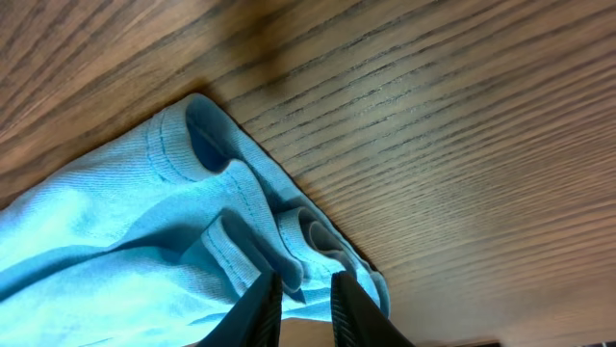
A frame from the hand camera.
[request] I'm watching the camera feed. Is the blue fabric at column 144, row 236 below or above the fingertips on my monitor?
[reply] In the image, the blue fabric at column 144, row 236 is above the fingertips.
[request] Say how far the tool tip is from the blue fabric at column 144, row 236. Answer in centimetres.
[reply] Something like 8.2 cm.
